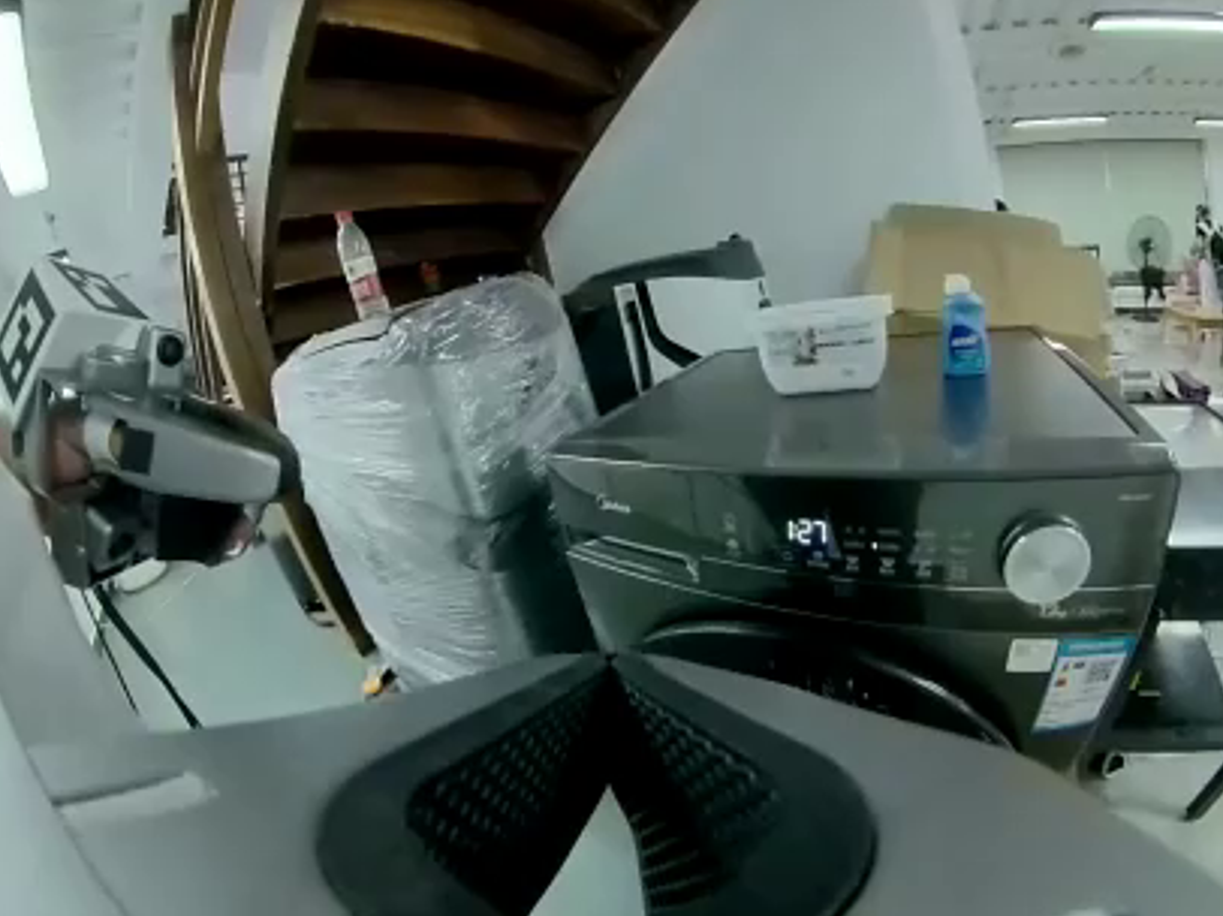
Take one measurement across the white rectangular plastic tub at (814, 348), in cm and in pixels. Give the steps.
True size ≈ 14.3 cm
Edge pixels: (761, 349), (887, 341)
Apparent size = √((887 - 761)² + (349 - 341)²) = 126 px
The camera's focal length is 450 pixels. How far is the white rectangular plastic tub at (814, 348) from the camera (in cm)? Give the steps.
Distance = focal length · true size / apparent size = 450 · 14.3 / 126 = 51.1 cm
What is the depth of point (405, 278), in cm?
166.6
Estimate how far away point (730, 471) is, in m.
0.375
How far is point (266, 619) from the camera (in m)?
1.731
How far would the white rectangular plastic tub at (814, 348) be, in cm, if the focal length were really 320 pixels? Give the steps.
Distance = focal length · true size / apparent size = 320 · 14.3 / 126 = 36.3 cm
